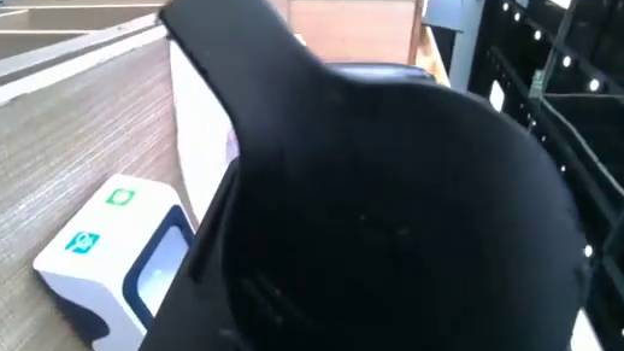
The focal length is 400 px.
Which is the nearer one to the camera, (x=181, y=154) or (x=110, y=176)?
(x=110, y=176)

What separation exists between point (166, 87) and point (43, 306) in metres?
0.210

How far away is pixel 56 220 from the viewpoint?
242 mm

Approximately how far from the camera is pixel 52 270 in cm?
22.6

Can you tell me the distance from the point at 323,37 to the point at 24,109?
678 millimetres

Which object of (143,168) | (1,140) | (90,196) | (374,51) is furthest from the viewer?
(374,51)

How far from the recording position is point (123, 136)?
0.304 m

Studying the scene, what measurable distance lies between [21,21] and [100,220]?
81.9cm

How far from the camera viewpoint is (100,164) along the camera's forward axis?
0.279m

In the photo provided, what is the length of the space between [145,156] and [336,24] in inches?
22.73

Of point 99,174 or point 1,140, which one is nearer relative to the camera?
point 1,140

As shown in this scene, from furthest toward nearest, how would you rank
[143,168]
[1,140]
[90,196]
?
[143,168] > [90,196] > [1,140]

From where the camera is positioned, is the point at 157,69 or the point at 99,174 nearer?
the point at 99,174

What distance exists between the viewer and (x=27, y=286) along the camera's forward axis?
8.83 inches

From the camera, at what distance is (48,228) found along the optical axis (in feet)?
0.776

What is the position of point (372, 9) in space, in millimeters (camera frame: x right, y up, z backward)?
(117, 323, -777)

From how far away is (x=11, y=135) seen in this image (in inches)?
8.00

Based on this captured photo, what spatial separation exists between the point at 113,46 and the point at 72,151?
0.298ft

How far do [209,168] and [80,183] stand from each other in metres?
0.127

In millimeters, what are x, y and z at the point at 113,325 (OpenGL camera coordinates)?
(-135, -102, -255)

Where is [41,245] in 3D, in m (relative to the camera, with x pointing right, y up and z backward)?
(-0.169, -0.044, -0.232)

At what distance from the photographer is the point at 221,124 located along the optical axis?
0.364 m

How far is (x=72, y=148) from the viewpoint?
250 millimetres
